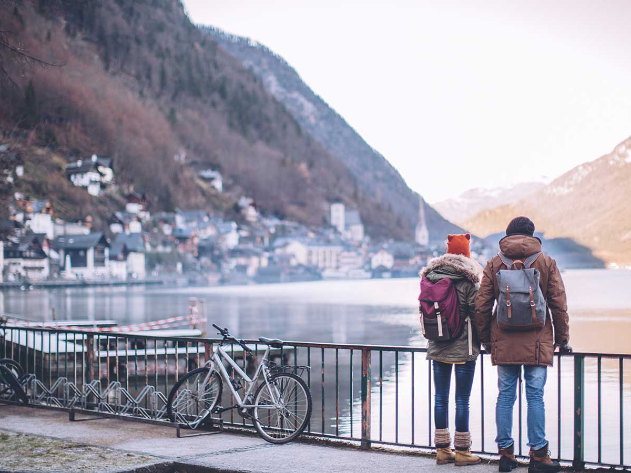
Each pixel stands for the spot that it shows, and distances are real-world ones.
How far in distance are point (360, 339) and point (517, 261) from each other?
45.2 m

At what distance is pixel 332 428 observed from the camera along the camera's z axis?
1788cm

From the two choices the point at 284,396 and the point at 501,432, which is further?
the point at 284,396

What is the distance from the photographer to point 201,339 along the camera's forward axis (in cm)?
856

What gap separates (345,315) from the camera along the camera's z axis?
7808 centimetres

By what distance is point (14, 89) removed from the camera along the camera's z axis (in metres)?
11.1

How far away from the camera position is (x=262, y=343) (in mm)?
8170

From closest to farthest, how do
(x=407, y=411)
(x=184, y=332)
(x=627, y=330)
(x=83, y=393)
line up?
(x=83, y=393) → (x=407, y=411) → (x=184, y=332) → (x=627, y=330)

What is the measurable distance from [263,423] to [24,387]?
454 cm

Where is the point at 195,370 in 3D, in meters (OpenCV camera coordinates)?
(-1.35, 1.50, 8.55)

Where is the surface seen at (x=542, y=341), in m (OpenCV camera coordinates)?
(1.81, 0.84, 6.09)

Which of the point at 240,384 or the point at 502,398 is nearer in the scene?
the point at 502,398

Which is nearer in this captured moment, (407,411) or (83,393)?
(83,393)

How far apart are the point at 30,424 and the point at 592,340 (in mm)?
44174

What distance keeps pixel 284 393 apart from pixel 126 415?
2358 millimetres

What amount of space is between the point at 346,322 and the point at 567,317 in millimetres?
61576

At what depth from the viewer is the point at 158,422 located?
350 inches

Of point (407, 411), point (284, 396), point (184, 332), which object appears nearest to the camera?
point (284, 396)

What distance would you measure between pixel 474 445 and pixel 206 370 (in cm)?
939

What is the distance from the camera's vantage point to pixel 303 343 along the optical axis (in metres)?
8.46

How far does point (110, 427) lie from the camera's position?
8912 mm

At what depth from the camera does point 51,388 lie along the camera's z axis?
36.4 feet

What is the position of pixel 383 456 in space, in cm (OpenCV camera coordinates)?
(64, 209, 722)
